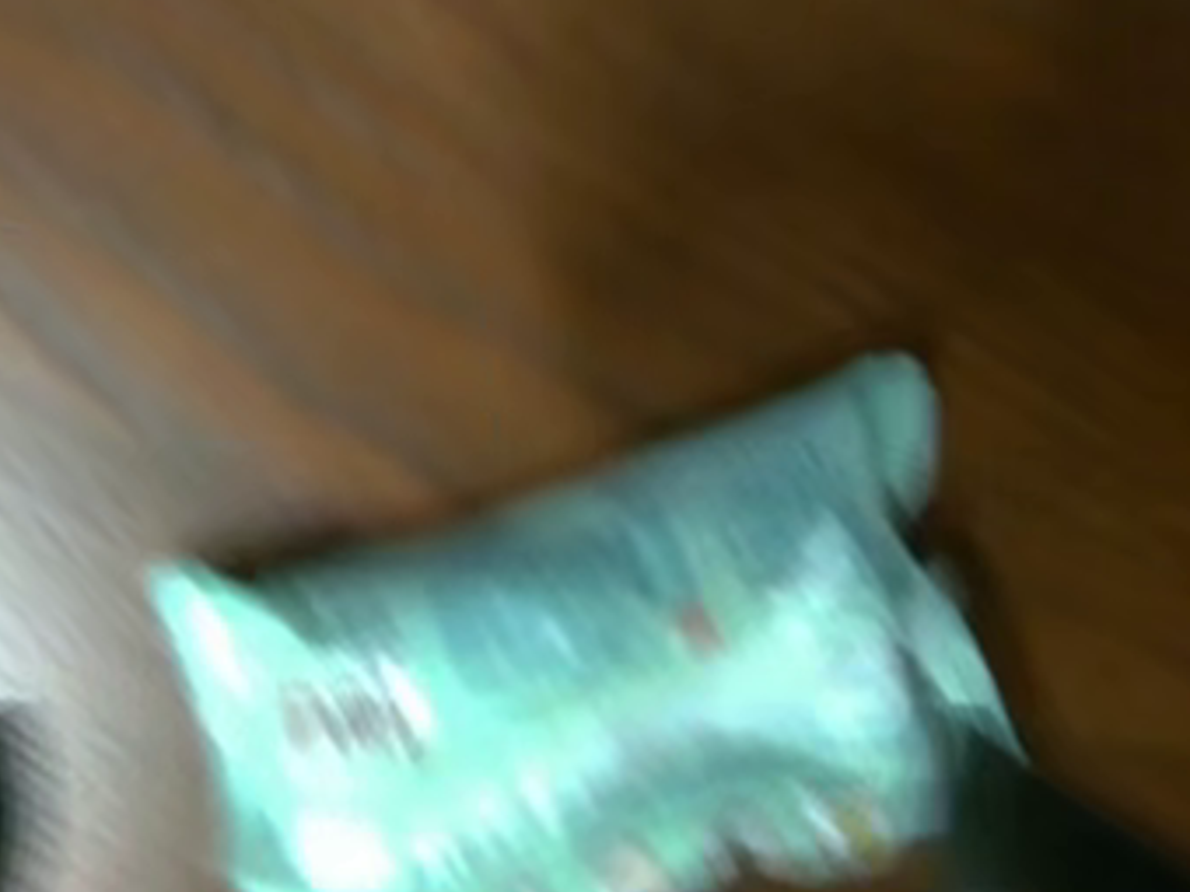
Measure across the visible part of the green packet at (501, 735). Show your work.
Actual size ≈ 12.8 cm
Opposite edges: (224, 817), (949, 605)
Size in pixels = sqrt((949 - 224)^2 + (817 - 605)^2) = 755 px
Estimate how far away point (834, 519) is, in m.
0.185
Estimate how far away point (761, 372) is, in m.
0.197
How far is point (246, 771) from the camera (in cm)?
18.6
